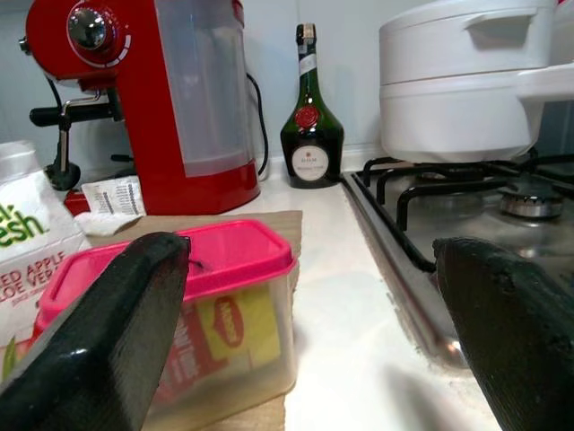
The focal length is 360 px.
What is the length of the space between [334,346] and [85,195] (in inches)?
15.69

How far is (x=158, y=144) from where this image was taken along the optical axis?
44.6 centimetres

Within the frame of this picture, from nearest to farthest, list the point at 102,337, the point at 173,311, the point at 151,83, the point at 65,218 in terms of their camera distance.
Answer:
the point at 102,337 < the point at 173,311 < the point at 65,218 < the point at 151,83

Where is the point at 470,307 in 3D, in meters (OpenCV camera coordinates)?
(0.043, 0.022, 0.085)

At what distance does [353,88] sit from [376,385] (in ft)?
1.77

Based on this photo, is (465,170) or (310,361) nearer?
(310,361)

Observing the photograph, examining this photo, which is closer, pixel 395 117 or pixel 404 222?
pixel 404 222

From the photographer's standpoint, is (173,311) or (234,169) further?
(234,169)

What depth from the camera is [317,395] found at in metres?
0.16

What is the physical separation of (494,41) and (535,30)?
0.136 ft

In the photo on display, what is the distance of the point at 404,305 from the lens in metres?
0.22

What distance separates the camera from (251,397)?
158 millimetres

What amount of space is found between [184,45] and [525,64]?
370 mm

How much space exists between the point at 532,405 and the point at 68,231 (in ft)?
0.62

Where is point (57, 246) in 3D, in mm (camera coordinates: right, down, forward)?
(-107, 17, 172)

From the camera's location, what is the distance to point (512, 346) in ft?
0.23

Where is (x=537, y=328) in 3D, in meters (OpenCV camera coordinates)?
(0.044, 0.020, 0.062)

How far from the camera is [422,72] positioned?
400 millimetres

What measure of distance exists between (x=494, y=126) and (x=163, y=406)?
0.40 meters

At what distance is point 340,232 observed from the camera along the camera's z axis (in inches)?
14.35

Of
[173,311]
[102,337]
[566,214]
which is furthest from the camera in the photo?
[566,214]

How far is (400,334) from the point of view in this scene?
0.643 feet

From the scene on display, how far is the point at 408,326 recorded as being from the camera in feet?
0.66
